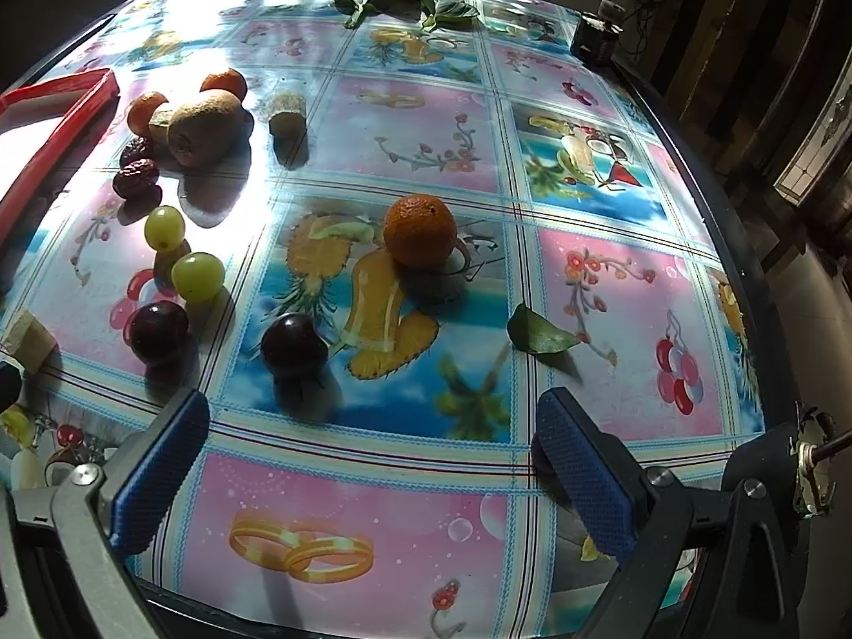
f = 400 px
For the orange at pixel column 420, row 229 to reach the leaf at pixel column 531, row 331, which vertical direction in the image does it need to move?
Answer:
down
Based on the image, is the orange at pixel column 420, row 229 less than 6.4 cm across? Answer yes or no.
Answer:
yes
